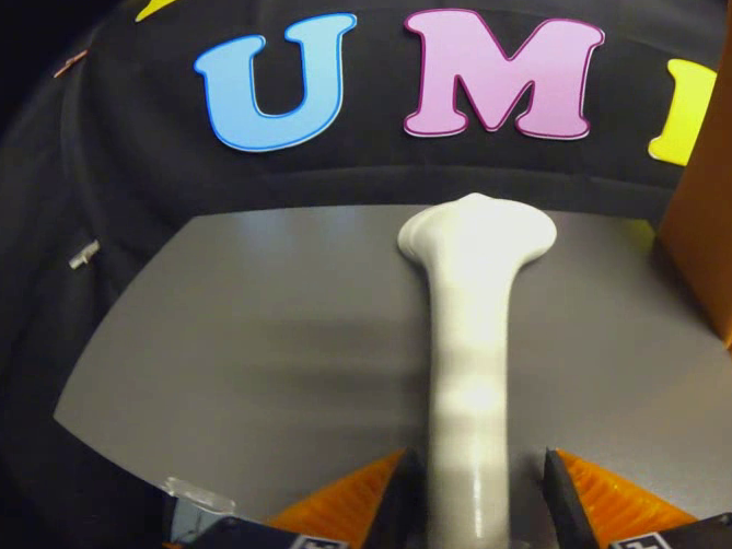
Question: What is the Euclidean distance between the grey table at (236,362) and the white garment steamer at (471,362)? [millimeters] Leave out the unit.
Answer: 153

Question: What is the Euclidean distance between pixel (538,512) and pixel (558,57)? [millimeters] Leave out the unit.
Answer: 724

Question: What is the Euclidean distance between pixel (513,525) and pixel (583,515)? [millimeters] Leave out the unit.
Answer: 63

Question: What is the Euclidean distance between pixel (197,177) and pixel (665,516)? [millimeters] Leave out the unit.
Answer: 862

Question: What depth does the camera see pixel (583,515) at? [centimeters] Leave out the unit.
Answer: 6.7

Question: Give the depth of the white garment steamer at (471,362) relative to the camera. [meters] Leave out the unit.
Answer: 0.154

